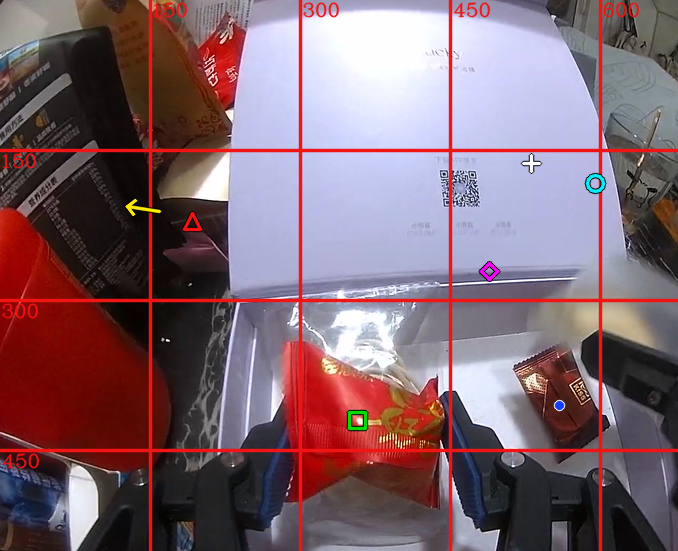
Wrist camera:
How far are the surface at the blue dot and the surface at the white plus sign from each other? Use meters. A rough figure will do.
~0.13 m

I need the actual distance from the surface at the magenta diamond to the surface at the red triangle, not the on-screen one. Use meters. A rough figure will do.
~0.19 m

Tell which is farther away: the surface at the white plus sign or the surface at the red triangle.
The surface at the red triangle

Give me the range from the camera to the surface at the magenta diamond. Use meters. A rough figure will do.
~0.14 m

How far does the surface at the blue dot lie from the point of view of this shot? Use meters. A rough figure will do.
~0.14 m

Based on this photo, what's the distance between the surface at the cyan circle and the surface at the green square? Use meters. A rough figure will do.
~0.18 m

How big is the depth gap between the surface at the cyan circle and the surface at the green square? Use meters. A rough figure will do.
~0.05 m

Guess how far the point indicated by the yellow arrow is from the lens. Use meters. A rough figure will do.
~0.17 m

